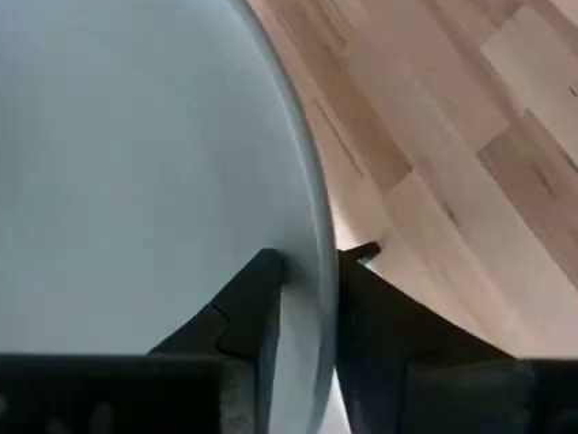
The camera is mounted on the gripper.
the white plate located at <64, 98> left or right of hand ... Left.
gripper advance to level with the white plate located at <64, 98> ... 4.2 cm.
